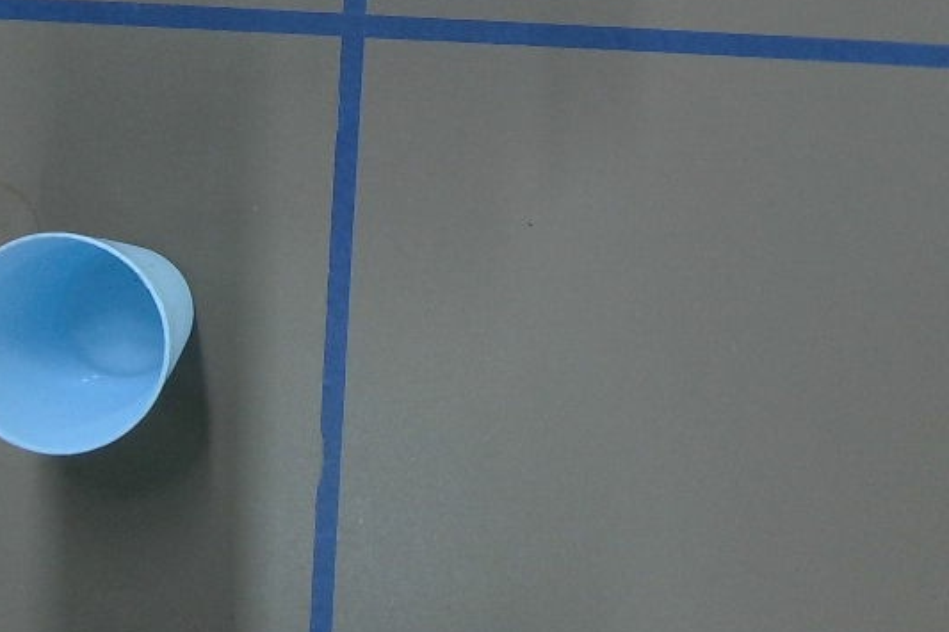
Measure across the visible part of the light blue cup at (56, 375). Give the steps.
True span: about 8.8 cm
Endpoints: (37, 452), (90, 239)
Apparent span = sqrt((90 - 37)^2 + (452 - 239)^2) = 219 px
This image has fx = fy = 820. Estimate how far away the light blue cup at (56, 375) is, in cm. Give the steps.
Depth = focal length * true span / apparent span = 820 * 8.8 / 219 = 32.9 cm
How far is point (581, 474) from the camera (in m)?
0.367
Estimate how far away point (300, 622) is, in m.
0.371
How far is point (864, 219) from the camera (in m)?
0.362
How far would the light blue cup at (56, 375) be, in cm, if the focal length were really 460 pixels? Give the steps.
Depth = focal length * true span / apparent span = 460 * 8.8 / 219 = 18.5 cm
